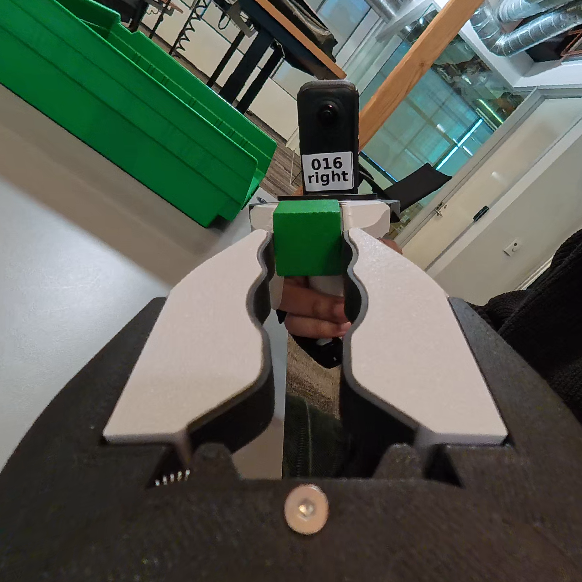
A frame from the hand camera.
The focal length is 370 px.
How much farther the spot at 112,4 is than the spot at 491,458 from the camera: 107.4 in.
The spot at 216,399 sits 2.8 in from the camera.
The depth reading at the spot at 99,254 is 11.1 in.
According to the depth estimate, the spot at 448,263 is 119.7 in from the camera.
